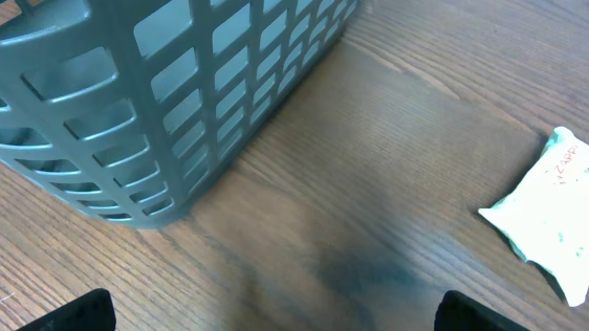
Compute the distance between the fingertips and the teal packet seen at 553,210. I need it in centimeters.
Approx. 26.1 centimeters
